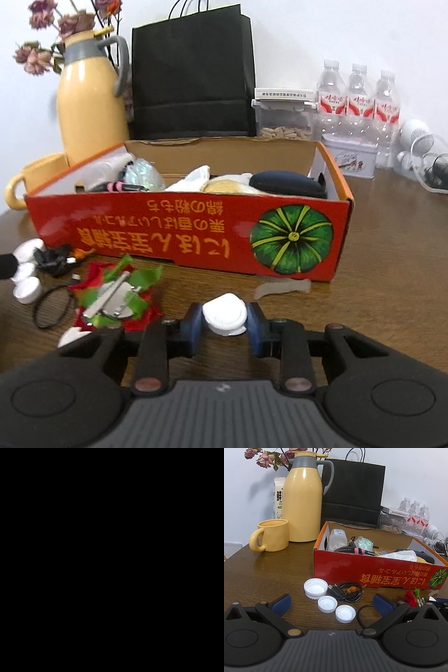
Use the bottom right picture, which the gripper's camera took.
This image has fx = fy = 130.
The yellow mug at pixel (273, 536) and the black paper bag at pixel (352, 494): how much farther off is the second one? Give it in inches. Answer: 6.0 in
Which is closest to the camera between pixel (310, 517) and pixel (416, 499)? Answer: pixel (310, 517)
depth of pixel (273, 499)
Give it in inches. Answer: 17.0 in
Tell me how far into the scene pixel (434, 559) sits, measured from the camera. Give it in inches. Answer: 11.3 in
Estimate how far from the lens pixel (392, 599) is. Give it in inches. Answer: 8.7 in
